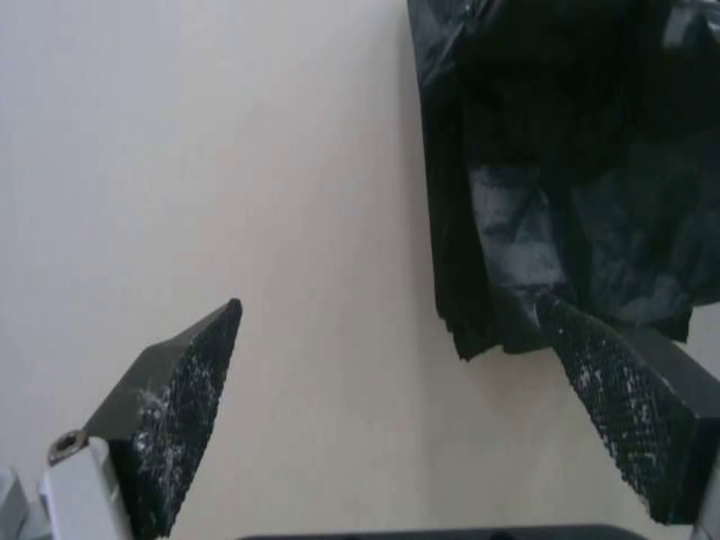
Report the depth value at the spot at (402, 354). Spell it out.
forty-one centimetres
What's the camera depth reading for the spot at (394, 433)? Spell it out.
forty-one centimetres
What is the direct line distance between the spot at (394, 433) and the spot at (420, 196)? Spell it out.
twenty centimetres
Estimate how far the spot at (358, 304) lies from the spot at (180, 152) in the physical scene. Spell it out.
twenty-three centimetres
